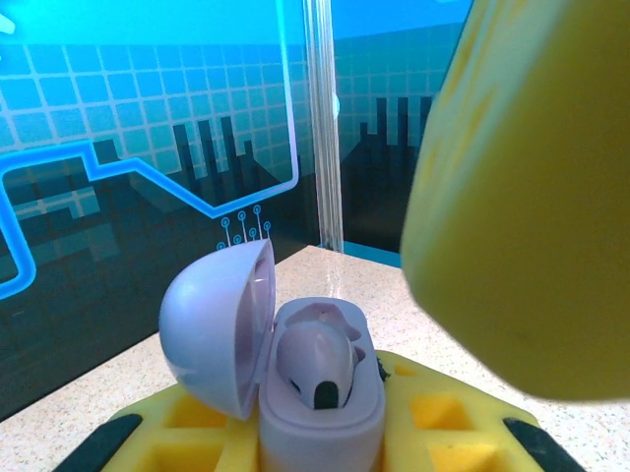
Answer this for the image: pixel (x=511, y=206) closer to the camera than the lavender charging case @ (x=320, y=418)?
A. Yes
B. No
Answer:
A. Yes
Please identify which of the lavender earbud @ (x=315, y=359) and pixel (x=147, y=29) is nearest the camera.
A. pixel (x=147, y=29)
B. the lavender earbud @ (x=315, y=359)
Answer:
B. the lavender earbud @ (x=315, y=359)
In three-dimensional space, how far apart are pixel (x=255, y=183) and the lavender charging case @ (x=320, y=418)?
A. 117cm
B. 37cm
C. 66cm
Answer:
C. 66cm
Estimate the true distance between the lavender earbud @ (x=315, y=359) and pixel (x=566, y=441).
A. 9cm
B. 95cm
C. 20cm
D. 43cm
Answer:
D. 43cm
